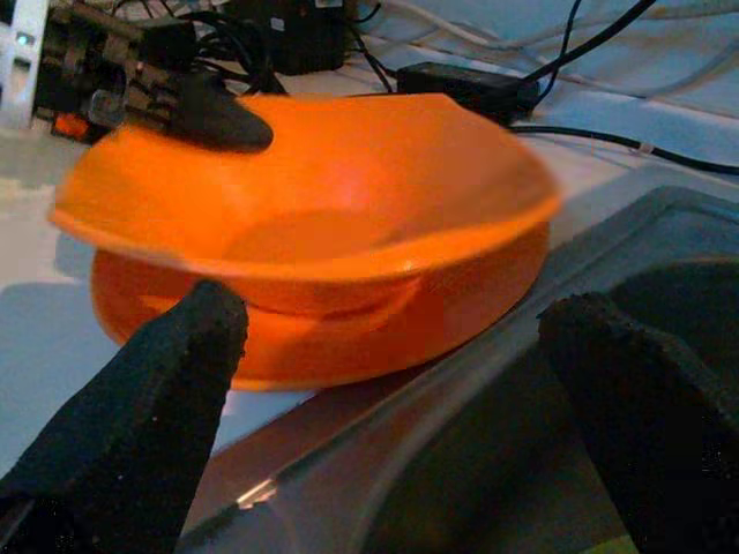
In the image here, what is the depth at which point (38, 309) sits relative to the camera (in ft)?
0.659

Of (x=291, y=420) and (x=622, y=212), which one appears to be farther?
(x=622, y=212)

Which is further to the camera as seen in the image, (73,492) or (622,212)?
(622,212)

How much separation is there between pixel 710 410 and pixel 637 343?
0.048 feet

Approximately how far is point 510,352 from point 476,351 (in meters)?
0.015

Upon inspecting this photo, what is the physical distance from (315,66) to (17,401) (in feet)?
1.602

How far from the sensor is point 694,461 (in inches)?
2.48

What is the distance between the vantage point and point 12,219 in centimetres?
26.7

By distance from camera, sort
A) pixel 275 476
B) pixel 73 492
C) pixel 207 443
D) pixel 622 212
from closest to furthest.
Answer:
1. pixel 73 492
2. pixel 207 443
3. pixel 275 476
4. pixel 622 212

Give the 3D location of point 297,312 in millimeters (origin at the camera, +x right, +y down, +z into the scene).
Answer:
(-29, 17, 183)

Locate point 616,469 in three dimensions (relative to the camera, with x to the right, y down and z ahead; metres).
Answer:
(0.042, 0.034, 0.078)

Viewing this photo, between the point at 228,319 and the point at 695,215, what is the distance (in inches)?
12.23

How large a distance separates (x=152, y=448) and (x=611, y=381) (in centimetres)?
7.4

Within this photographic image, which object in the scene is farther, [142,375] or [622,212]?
[622,212]

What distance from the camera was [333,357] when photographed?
0.165 m

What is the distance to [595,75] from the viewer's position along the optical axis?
393mm

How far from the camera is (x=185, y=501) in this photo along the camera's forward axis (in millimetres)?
72

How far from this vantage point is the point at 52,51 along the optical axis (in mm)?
183

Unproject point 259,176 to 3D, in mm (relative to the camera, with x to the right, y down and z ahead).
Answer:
(-60, -51, 249)

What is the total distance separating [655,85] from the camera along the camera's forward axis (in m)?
0.366

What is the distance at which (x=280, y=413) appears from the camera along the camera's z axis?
0.160 m

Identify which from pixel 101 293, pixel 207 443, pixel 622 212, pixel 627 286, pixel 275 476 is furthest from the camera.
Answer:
pixel 622 212
